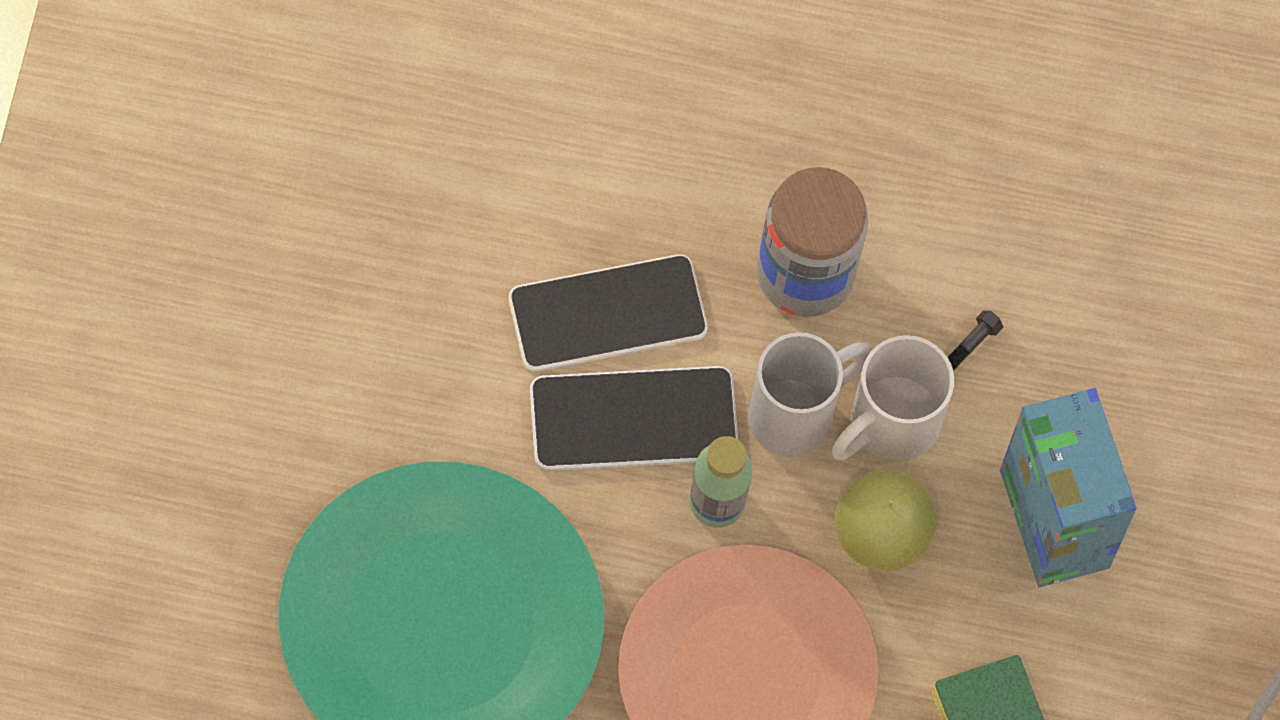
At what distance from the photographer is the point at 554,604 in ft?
13.604

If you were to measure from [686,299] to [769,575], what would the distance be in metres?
0.239

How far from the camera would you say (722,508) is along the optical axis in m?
4.138

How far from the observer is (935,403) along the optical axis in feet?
13.856

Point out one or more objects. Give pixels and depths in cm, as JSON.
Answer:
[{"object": "phone", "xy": [607, 312], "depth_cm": 423.1}]

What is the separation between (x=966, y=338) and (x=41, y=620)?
76.3 cm

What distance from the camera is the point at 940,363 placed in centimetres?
415.5

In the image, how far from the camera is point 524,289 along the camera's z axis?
13.890ft

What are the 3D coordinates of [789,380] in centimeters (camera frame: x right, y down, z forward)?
(11.9, 1.6, 422.4)

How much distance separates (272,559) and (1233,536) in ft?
2.484

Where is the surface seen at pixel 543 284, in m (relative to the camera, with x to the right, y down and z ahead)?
(-0.077, -0.060, 4.236)

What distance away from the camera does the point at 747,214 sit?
4.273 meters

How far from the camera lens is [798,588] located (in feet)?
13.641

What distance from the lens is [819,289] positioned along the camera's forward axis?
4.182 meters

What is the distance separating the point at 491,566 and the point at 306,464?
0.551 ft
